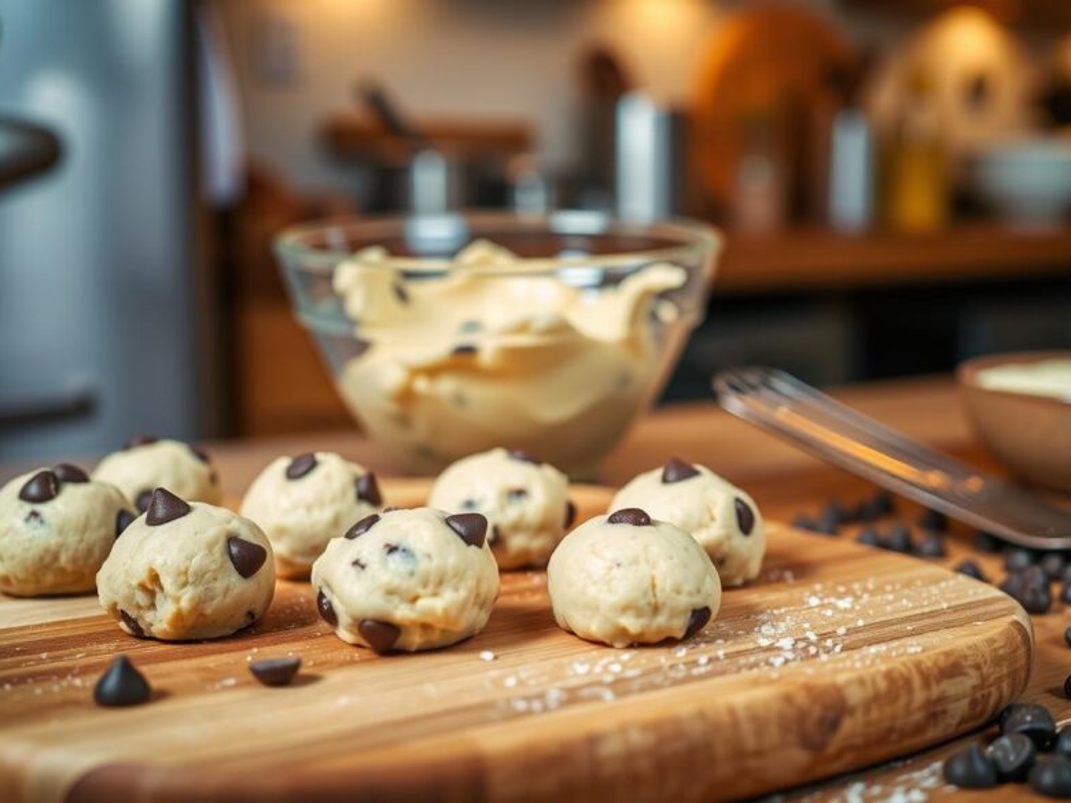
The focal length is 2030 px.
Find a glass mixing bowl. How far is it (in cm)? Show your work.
Position in the image: (499, 326)
Edges: (305, 326), (694, 326)
Size in the image = 694 − 305 = 389 px
Actual size ≈ 15.7 cm
Distance = focal length × actual size / size in the image = 2030 × 15.7 / 389 = 81.9 cm
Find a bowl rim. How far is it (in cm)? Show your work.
Position in the image: (552, 223)
Edges: (273, 243), (721, 239)
Size in the image = √((721 − 273)² + (243 − 239)²) = 448 px
Actual size ≈ 19.4 cm
Distance = focal length × actual size / size in the image = 2030 × 19.4 / 448 = 87.9 cm
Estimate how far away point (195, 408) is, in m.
1.32
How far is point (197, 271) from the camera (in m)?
1.31
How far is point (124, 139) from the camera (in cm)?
127.7
